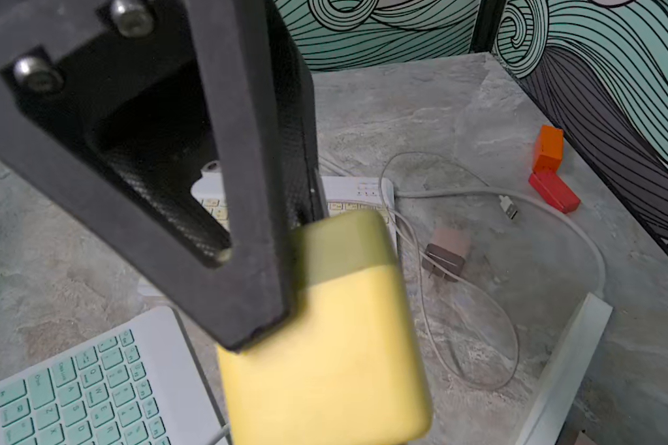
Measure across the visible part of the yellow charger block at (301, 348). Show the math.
Actual span: about 4.2 cm
Endpoints: (219, 368), (411, 322)
Span in the image = sqrt((411 - 219)^2 + (368 - 322)^2) = 197 px
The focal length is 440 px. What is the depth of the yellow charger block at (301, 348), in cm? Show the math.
Depth = focal length * actual span / span in the image = 440 * 4.2 / 197 = 9.4 cm
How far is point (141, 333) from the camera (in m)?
0.389
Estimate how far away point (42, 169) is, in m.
0.087
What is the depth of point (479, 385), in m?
0.389
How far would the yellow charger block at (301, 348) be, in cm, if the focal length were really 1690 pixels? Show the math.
Depth = focal length * actual span / span in the image = 1690 * 4.2 / 197 = 36.0 cm
